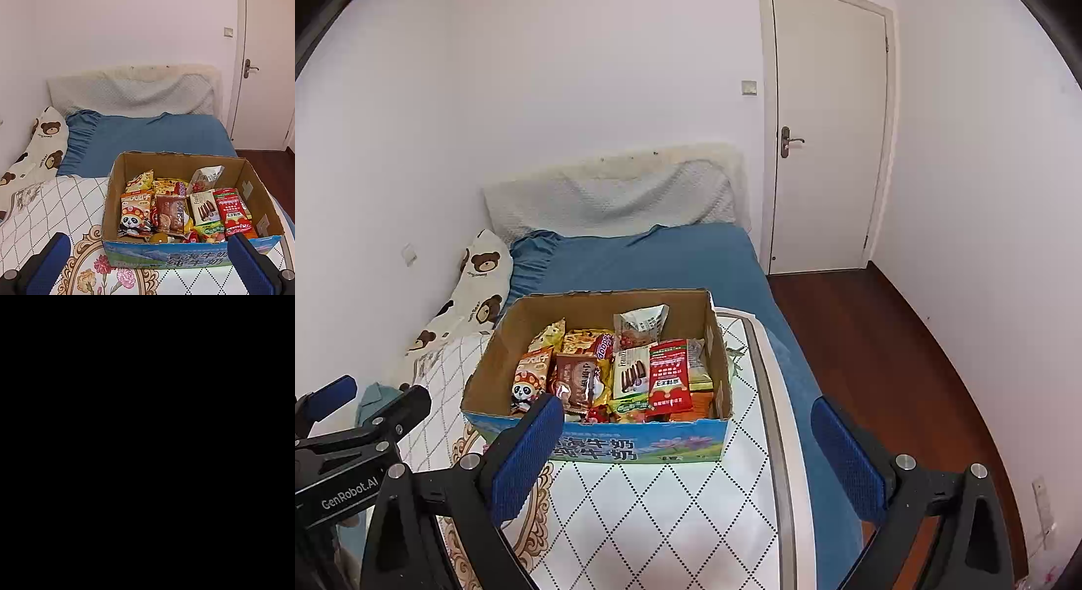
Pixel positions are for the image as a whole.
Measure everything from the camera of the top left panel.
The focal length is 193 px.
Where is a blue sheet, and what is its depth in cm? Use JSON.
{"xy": [156, 136], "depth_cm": 137.9}
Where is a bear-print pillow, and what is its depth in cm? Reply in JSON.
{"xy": [43, 149], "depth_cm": 119.4}
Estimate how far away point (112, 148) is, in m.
1.296
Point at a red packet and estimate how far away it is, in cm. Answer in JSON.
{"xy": [234, 213], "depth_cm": 38.9}
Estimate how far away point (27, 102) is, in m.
1.237
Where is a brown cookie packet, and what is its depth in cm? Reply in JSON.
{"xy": [171, 213], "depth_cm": 40.4}
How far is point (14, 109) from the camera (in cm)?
109.6
